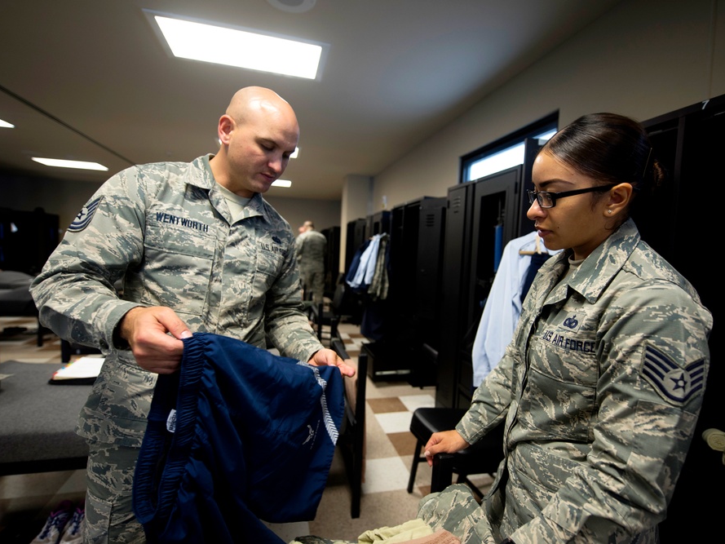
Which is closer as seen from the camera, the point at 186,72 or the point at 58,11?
the point at 58,11

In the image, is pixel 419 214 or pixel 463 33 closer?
pixel 463 33

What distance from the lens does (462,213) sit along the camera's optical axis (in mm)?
2641

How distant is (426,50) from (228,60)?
1.71 m

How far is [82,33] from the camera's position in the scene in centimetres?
283

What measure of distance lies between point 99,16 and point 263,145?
2572 mm

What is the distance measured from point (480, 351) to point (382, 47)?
2.38m

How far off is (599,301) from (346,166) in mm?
6659

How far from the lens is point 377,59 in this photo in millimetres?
2923

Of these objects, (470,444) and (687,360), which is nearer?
(687,360)

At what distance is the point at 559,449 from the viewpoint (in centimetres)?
78

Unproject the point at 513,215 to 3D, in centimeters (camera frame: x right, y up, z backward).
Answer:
(93, 35, -213)

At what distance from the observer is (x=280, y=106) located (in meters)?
1.14

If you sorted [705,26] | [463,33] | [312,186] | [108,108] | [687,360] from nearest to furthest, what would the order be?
[687,360] → [705,26] → [463,33] → [108,108] → [312,186]

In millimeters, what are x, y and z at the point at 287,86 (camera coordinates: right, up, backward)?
(-741, 1851, -3562)

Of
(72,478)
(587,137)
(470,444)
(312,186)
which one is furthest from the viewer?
(312,186)

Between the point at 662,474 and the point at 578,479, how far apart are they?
0.13 meters

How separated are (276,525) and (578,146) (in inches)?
80.2

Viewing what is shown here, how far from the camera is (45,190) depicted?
970 centimetres

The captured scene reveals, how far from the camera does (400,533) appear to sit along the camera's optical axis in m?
0.76

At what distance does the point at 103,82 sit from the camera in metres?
3.72

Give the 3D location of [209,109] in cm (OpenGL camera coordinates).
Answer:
(-185, 197, -437)

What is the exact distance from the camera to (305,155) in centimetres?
621
